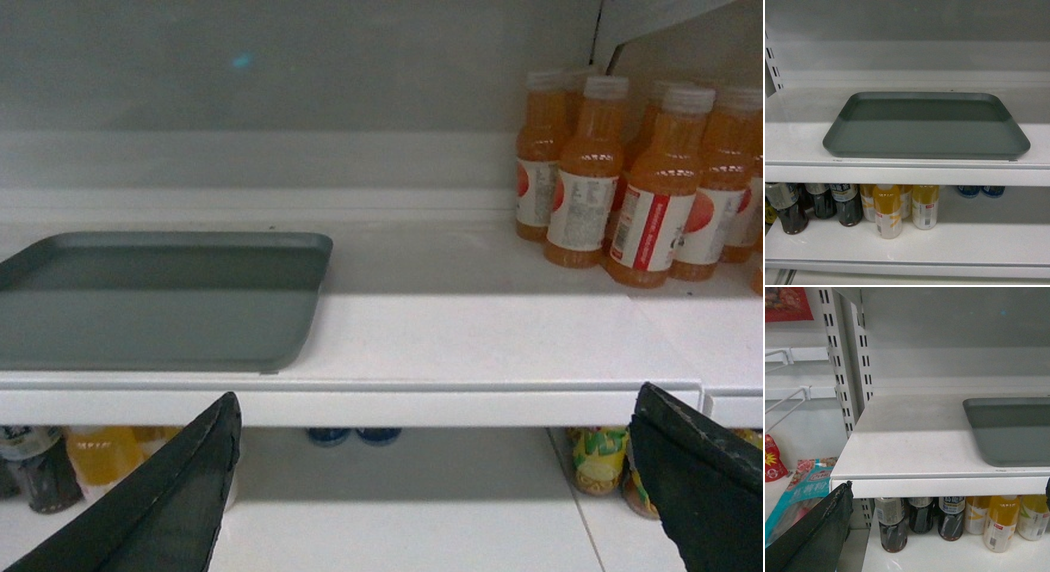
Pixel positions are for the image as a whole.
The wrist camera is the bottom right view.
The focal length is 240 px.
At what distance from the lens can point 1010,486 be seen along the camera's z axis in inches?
13.93

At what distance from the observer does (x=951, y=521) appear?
1.835 ft

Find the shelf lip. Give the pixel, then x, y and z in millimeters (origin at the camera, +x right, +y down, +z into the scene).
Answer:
[908, 485], at (2, 85, 363)

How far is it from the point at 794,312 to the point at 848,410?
276 millimetres

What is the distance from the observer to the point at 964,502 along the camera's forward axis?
1.788ft

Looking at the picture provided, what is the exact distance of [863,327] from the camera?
601 mm

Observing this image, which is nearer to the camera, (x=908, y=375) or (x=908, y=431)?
(x=908, y=431)

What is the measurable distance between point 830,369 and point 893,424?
0.262 meters

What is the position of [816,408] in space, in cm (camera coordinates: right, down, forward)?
(-26.0, -5.9, 71.0)

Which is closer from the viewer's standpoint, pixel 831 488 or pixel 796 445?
pixel 831 488

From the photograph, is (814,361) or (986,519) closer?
(986,519)

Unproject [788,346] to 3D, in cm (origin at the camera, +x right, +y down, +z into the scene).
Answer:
(-29.3, -20.5, 61.9)

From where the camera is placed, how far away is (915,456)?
1.351 ft

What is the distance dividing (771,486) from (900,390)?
0.478 m

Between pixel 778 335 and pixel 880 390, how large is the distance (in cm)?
27.4

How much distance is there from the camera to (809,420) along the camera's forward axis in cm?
72.8

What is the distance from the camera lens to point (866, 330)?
1.981 feet

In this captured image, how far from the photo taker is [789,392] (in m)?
0.671
